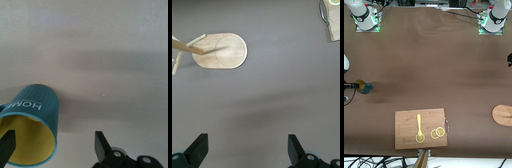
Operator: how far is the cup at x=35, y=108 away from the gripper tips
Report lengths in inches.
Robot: 1.6 inches
